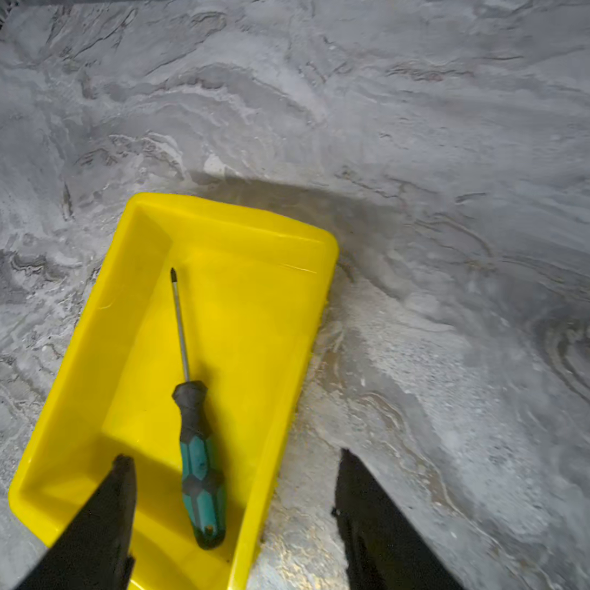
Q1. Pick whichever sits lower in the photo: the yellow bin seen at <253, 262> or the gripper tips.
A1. In the photo, the gripper tips appear lower than the yellow bin seen at <253, 262>.

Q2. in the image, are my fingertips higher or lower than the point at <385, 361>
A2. The fingertips are lower in the image.

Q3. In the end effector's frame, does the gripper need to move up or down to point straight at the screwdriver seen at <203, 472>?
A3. Move down.

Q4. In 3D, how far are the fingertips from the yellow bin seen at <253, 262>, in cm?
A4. 24.4 cm away.

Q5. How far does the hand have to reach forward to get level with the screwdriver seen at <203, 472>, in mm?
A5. 110 mm or so.

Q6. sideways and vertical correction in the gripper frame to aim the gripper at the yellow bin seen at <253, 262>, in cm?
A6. It's 1.5 cm to the right and 5.5 cm down.

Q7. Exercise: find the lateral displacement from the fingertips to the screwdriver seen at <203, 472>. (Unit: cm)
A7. Best guess: 2.4 cm to the left.

